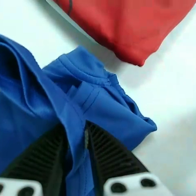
the depth at the spot at (x=171, y=41)?
Answer: 208 mm
The spot at (x=168, y=93) to the spot at (x=19, y=26), how far?
Answer: 187 mm
How far is it from the spot at (x=171, y=41) over to the spot at (x=168, y=186)?
Answer: 162 mm
Determine the distance from the spot at (x=137, y=76) to the spot at (x=158, y=85).
Answer: 25 mm
